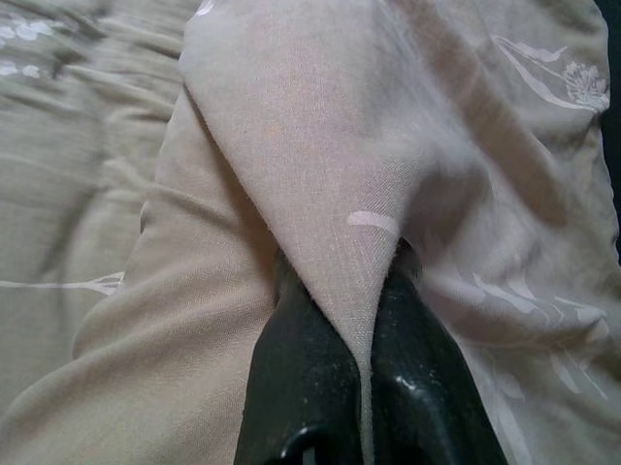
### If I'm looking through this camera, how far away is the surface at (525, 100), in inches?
12.3 inches

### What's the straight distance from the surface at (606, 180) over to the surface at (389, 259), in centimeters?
33.1 centimeters

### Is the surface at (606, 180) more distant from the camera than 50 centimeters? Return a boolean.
false

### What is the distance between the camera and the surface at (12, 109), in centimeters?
24.8 centimeters

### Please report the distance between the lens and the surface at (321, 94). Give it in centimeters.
10.1 centimeters

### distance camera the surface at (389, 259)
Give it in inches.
2.6 inches

